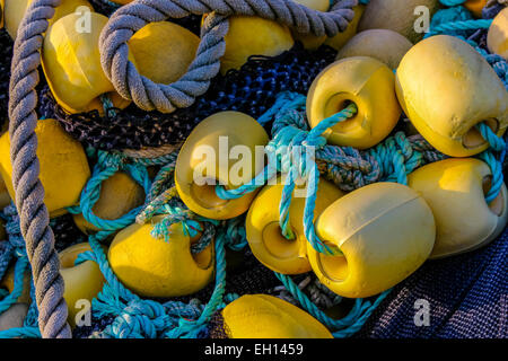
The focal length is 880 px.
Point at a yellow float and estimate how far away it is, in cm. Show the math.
Location: (373, 239)
Edge pixels: (320, 279), (425, 201)
Size in the image = √((425 − 320)² + (279 − 201)²) = 131 px
Physical size ≈ 12.5 cm
Depth = focal length × physical size / size in the image = 880 × 12.5 / 131 = 84.0 cm
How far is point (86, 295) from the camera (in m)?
0.974
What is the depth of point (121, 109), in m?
0.959
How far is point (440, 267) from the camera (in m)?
0.891
